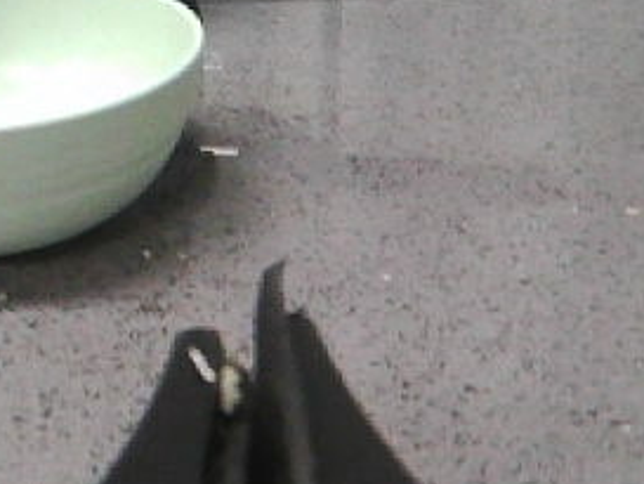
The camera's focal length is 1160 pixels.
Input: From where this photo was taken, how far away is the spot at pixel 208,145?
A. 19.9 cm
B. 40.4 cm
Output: B
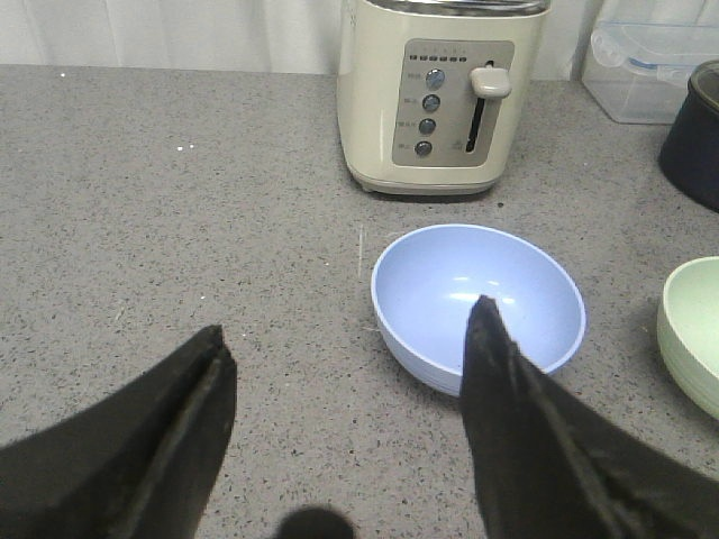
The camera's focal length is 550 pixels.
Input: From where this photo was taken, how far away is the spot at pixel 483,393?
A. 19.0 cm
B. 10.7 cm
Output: B
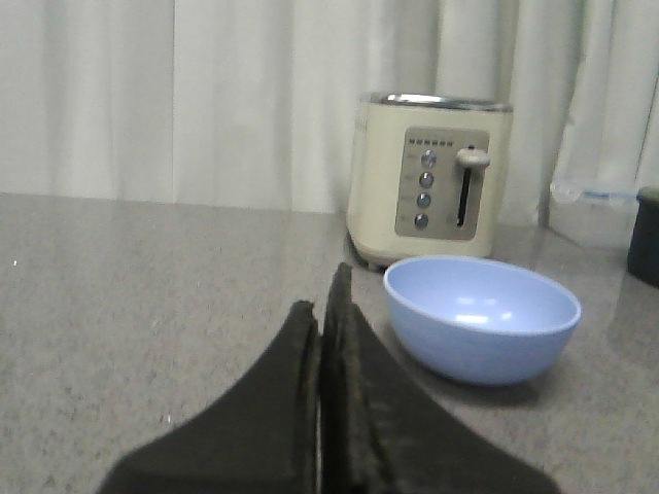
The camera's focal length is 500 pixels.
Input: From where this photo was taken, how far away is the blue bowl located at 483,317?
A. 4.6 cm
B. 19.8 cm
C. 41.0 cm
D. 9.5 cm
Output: C
